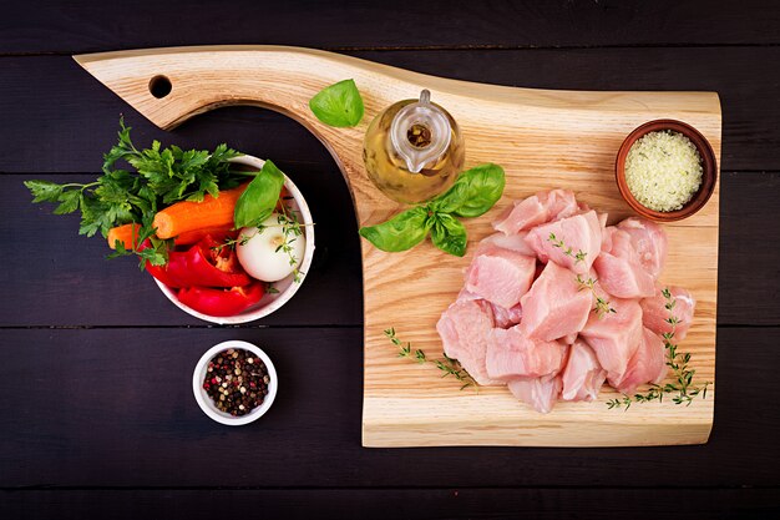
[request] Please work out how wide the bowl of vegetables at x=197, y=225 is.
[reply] 124 millimetres
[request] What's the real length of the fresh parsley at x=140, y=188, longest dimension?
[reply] 170 millimetres
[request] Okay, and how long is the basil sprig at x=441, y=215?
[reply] 112 millimetres
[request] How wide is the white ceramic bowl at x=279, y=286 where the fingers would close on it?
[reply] 119 millimetres
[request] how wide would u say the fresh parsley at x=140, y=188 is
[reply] 113 millimetres
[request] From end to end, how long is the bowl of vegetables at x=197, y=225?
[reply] 226 millimetres
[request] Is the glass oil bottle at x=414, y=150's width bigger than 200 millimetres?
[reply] No
